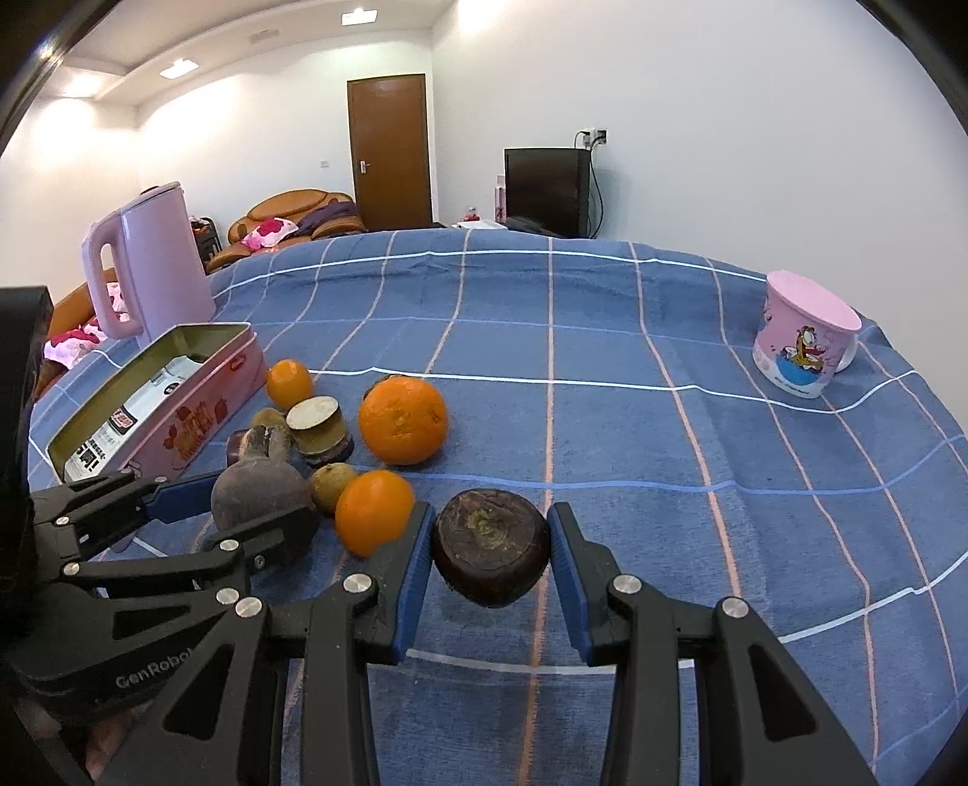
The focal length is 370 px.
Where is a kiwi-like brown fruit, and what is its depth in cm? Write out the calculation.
Pixel: (492, 539)
Edges: (443, 509), (538, 579)
Size in pixels = sqrt((538 - 443)^2 + (579 - 509)^2) = 118 px
Actual size ≈ 3.5 cm
Depth = focal length * actual size / size in pixels = 370 * 3.5 / 118 = 11.0 cm
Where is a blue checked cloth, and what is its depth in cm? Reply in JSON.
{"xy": [596, 375], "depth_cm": 25.9}
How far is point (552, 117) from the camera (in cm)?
146.3
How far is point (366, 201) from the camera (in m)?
3.508
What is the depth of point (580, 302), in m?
0.336
